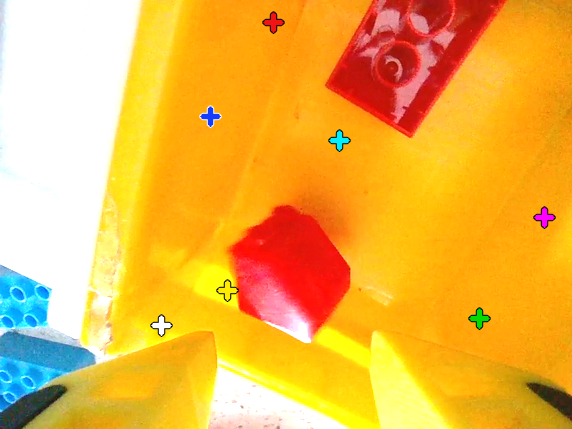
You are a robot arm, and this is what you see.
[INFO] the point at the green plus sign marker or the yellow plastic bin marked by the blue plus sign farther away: point at the green plus sign marker
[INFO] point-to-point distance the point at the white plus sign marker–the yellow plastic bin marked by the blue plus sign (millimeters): 77
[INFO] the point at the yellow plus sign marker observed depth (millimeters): 155
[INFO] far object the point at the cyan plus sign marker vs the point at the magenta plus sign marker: point at the cyan plus sign marker
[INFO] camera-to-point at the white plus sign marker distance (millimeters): 124
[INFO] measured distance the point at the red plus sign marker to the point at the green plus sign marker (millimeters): 119
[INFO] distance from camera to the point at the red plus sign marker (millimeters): 104
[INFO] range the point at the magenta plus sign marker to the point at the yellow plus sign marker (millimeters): 121
